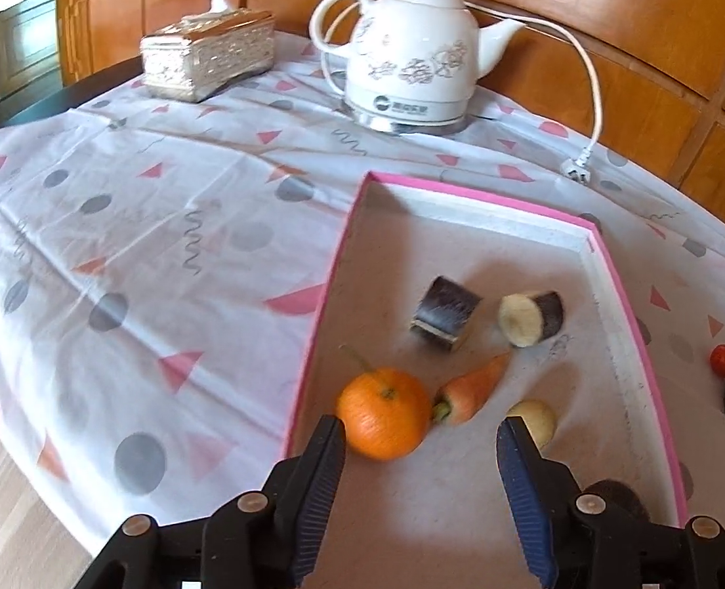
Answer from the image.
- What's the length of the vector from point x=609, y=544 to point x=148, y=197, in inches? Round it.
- Best guess: 14 in.
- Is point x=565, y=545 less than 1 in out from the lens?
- No
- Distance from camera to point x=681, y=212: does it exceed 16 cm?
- Yes
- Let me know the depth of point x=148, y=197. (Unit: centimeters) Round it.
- 30 cm.
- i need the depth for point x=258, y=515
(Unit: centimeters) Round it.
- Roughly 7 cm.
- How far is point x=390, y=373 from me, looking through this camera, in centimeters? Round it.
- The camera is 17 cm from point x=390, y=373.
